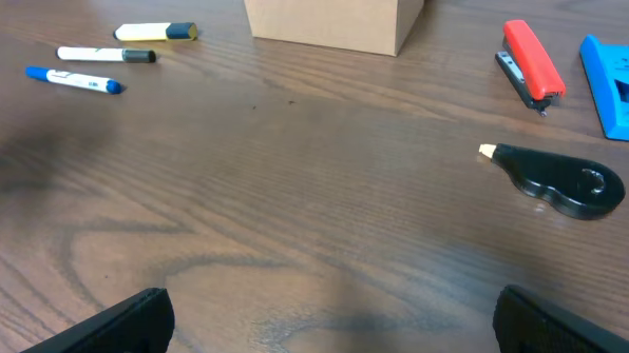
Question: quick check: the white marker at column 133, row 56 left or right of the tool tip
Answer: left

Question: quick check: the blue whiteboard duster left or right of the tool tip
Answer: right

Question: quick check: the blue marker at column 97, row 83 left or right of the tool tip
Answer: left

Question: fingertips to the blue marker at column 97, row 83, forward component along the tool axis only?
Answer: 0.32 m

